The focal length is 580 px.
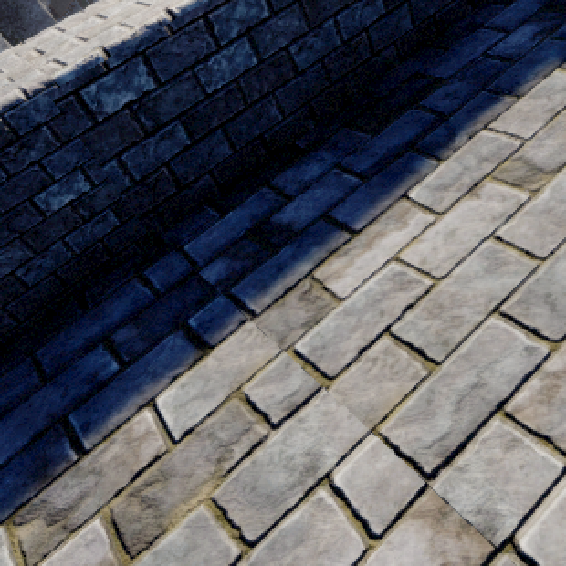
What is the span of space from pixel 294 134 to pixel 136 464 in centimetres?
214

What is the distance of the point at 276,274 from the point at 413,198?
0.78m

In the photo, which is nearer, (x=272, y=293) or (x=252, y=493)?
(x=252, y=493)

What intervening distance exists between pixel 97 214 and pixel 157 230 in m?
0.35

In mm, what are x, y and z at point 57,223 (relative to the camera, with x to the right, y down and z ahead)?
(-1122, -313, 3098)

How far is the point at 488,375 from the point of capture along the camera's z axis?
201cm

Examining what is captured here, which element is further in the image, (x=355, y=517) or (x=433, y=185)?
(x=433, y=185)

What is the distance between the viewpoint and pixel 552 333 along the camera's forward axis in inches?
79.8

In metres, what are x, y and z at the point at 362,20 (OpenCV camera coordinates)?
(0.50, -1.64, 3.52)

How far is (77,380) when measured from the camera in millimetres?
2848

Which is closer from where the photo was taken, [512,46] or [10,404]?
[10,404]

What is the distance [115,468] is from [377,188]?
1.75 meters

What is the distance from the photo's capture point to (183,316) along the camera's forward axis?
114 inches

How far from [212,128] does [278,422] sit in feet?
5.87

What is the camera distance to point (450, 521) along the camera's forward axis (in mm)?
1762

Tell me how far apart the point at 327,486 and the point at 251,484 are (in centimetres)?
28

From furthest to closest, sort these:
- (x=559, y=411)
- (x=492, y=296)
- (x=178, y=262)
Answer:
(x=178, y=262) > (x=492, y=296) > (x=559, y=411)

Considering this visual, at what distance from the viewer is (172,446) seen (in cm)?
240

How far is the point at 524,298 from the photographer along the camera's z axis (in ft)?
7.11

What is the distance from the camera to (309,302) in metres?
2.64

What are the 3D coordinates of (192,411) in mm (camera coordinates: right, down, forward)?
(-346, 505, 2435)

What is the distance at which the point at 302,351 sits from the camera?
7.98 feet

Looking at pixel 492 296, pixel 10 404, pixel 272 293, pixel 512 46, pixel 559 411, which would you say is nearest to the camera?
pixel 559 411
